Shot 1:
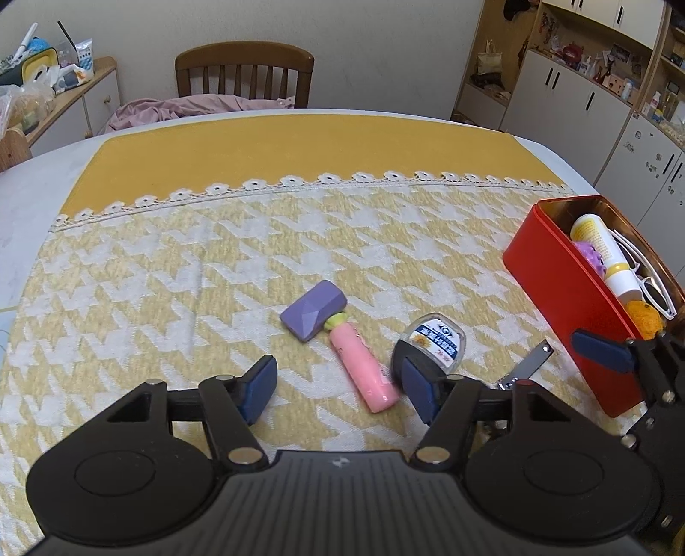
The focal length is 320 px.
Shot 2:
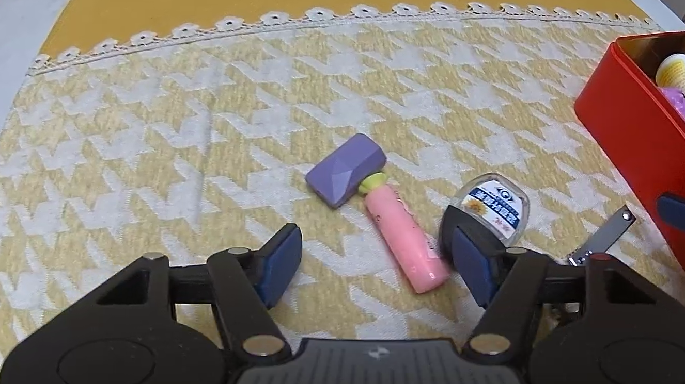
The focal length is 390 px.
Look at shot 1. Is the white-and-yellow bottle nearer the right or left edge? Right
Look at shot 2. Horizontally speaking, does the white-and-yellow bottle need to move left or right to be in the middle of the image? Left
